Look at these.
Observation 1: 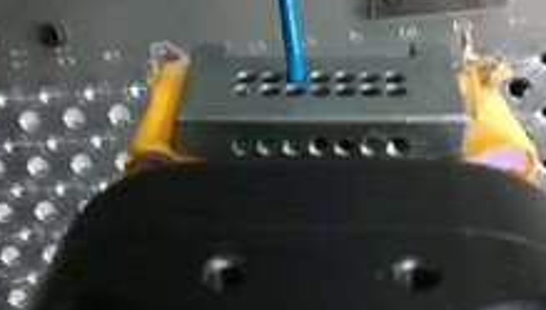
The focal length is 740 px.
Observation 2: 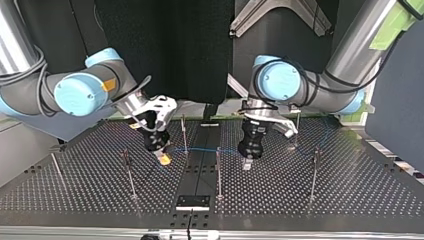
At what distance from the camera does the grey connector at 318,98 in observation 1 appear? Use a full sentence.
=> The grey connector at 318,98 in observation 1 is at a depth of 0.121m.
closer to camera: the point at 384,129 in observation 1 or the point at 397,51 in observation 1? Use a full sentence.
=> Between the point at 397,51 in observation 1 and the point at 384,129 in observation 1, the nearer to the camera turns out to be the point at 384,129 in observation 1.
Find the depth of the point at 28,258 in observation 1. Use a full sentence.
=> As far as I can tell, the point at 28,258 in observation 1 is 0.339m from the camera.
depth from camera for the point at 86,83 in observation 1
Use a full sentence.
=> The range from the camera to the point at 86,83 in observation 1 is 0.314m.
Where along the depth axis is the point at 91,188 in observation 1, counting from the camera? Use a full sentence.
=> The range from the camera to the point at 91,188 in observation 1 is 0.325m.
